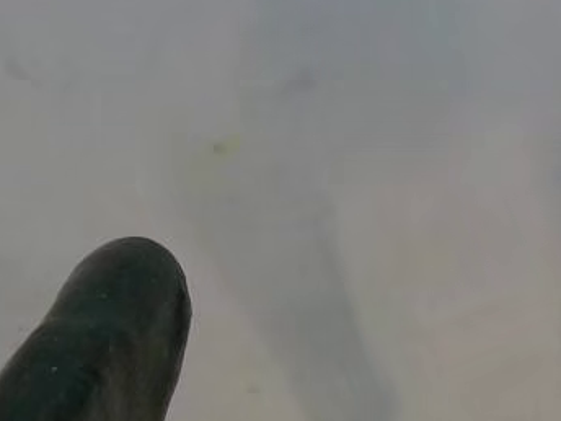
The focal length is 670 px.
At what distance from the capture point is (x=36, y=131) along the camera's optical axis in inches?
17.88

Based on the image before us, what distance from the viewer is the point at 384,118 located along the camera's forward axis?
0.482 meters

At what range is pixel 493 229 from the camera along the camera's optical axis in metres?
0.544

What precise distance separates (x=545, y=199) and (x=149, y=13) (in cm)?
33.7

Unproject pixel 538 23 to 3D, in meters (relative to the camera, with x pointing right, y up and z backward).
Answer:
(0.181, 0.131, -0.458)

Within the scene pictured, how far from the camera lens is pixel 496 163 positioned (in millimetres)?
513

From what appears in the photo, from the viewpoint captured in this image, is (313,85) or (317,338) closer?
(313,85)

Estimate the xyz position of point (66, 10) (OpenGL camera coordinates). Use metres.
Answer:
(-0.125, 0.117, -0.417)

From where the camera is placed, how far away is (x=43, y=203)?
0.481 metres

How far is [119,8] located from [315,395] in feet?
1.230

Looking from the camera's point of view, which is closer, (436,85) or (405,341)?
(436,85)

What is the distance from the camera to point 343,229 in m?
0.525

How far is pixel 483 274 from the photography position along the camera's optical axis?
567mm

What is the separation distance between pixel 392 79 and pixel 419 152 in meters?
0.064

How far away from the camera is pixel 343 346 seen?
1.926ft

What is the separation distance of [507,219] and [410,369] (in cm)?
17.5

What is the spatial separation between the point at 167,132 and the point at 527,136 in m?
0.269

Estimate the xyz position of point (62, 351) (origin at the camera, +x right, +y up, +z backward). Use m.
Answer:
(-0.023, -0.015, -0.071)

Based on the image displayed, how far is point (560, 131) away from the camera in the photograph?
0.506 m

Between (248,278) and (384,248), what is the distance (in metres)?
0.112

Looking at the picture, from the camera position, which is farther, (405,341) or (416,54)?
(405,341)
